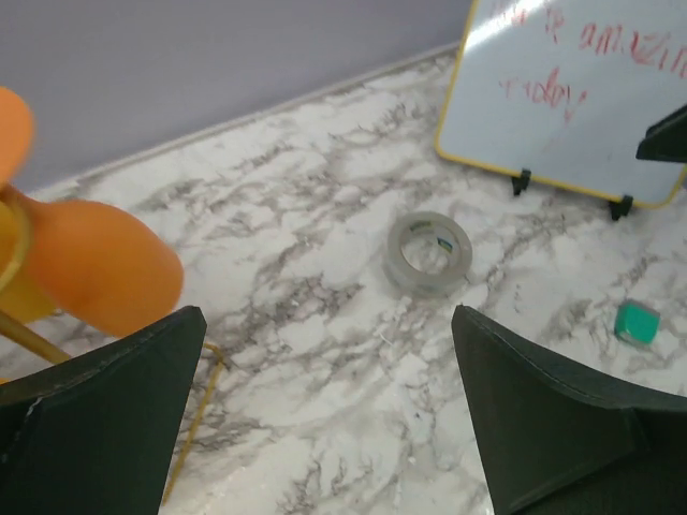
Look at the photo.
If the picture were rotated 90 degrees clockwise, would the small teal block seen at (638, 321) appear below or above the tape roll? Below.
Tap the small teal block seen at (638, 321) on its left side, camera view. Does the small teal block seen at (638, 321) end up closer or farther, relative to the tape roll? Farther.
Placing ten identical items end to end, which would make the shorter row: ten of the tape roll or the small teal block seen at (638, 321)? The small teal block.
